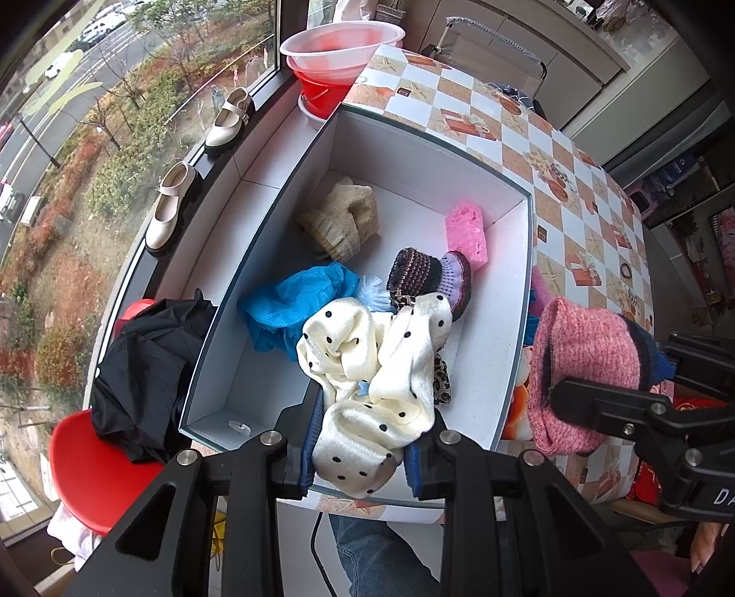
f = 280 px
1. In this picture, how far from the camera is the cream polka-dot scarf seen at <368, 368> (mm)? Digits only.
95
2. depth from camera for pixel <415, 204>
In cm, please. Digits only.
30.2
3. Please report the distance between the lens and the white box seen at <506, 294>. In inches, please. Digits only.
8.9
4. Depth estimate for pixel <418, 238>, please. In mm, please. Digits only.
294
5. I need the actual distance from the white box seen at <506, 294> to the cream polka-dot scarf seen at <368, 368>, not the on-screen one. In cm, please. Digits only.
18.6
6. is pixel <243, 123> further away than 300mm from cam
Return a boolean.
True
